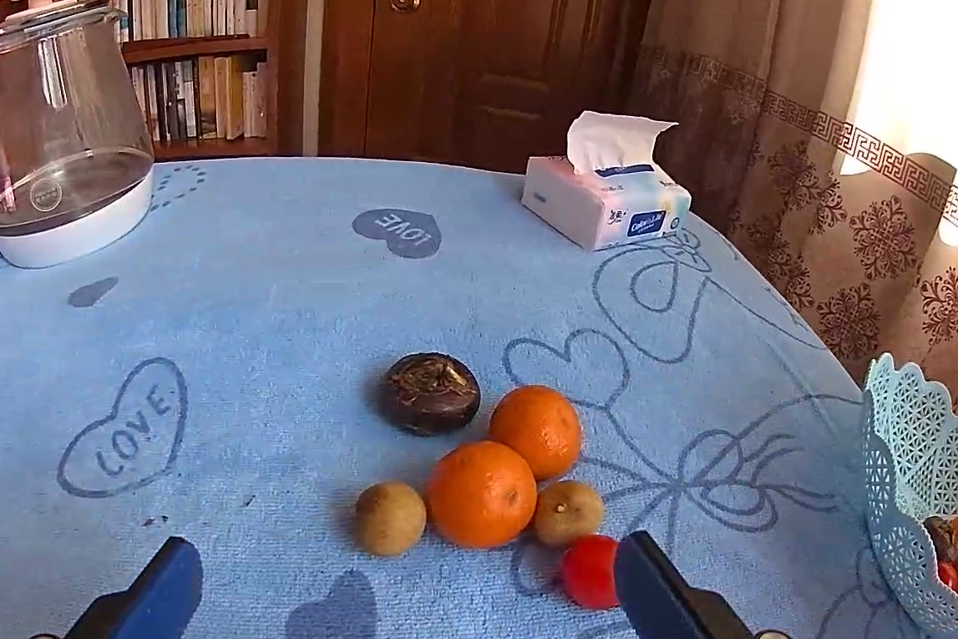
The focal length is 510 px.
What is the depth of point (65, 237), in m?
0.29
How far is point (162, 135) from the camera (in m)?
1.10
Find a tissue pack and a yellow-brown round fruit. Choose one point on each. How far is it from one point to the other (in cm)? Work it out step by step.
Tissue pack: pixel (605, 193), depth ~ 34.4 cm
Yellow-brown round fruit: pixel (392, 513), depth ~ 17.0 cm
Gap across the image ~ 24.4 cm
Depth gap = 34.4 - 17.0 = 17.4 cm
Distance = sqrt(gap across the image**2 + depth gap**2) = sqrt(24.4**2 + 17.4**2) = 30.0 cm
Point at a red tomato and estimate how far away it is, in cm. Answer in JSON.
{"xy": [586, 565], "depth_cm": 16.0}
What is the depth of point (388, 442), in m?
0.22
